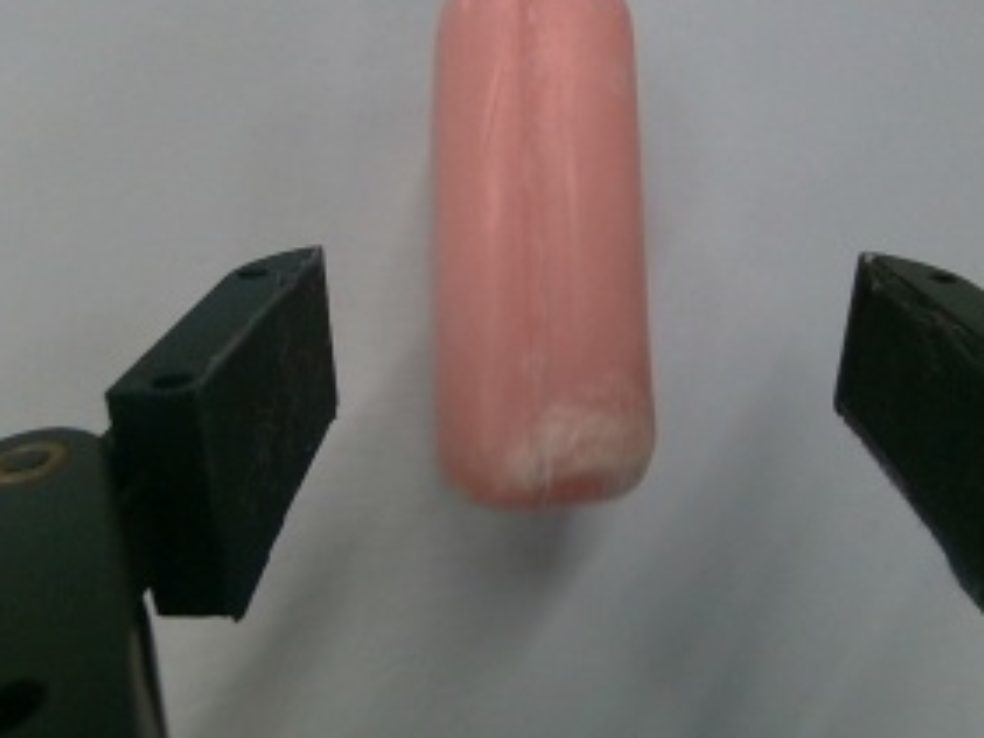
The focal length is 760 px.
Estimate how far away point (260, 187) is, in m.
0.152
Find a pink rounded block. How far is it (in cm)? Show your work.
Pixel: (541, 285)
Edges: (437, 236), (644, 231)
Size in the image = √((644 − 437)² + (236 − 231)²) = 207 px
Physical size ≈ 2.9 cm
Depth = focal length × physical size ÷ size in the image = 760 × 2.9 ÷ 207 = 10.6 cm
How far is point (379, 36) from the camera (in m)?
0.161
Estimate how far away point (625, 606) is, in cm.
14.6
